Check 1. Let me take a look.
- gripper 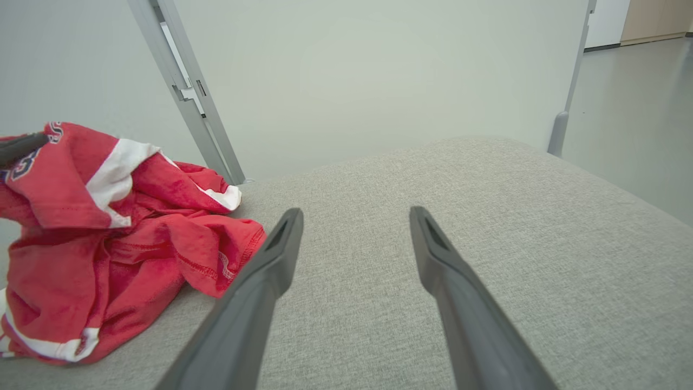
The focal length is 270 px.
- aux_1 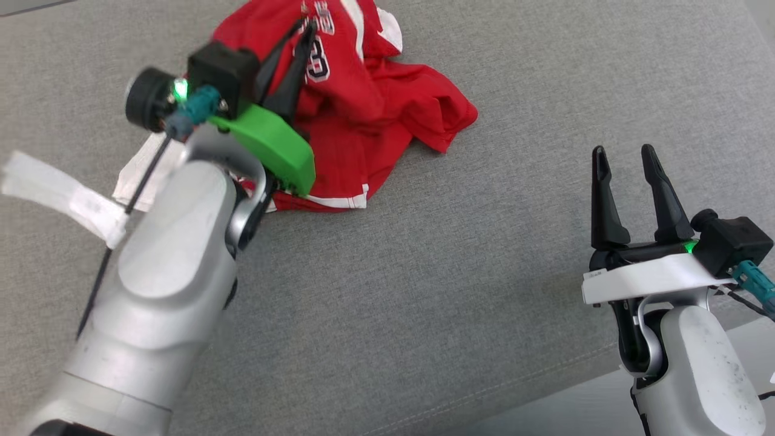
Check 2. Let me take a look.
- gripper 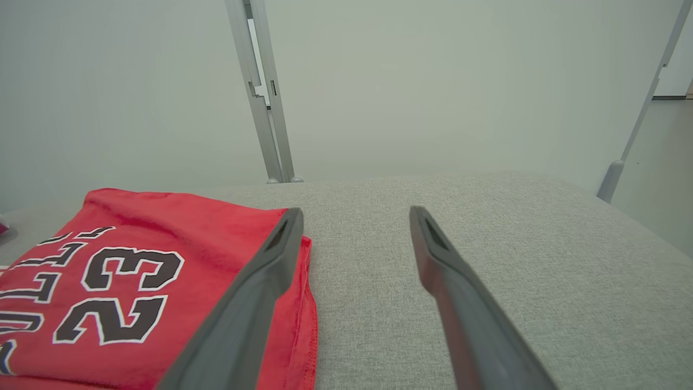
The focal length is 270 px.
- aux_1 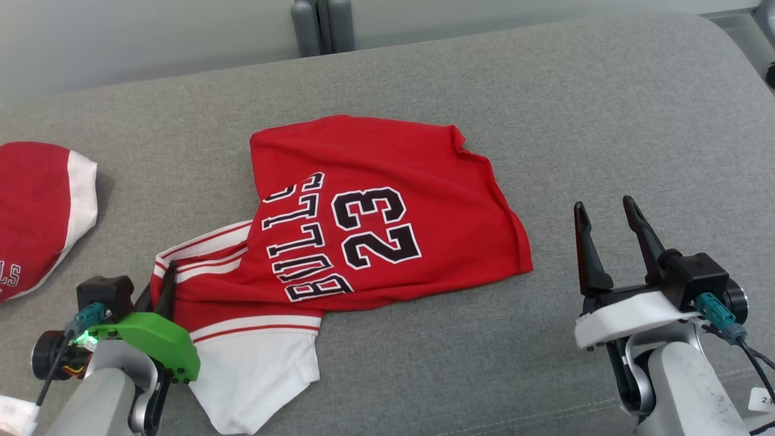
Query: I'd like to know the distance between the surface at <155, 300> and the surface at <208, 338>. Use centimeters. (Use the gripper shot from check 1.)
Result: 19.2 centimeters.
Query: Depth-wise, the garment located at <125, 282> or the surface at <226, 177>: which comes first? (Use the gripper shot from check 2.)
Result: The garment located at <125, 282>.
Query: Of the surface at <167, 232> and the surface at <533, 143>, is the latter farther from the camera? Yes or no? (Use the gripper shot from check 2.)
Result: Yes.
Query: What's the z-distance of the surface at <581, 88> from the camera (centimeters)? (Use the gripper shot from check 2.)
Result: 63.4 centimeters.
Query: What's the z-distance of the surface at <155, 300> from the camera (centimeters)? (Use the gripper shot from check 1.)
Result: 20.1 centimeters.
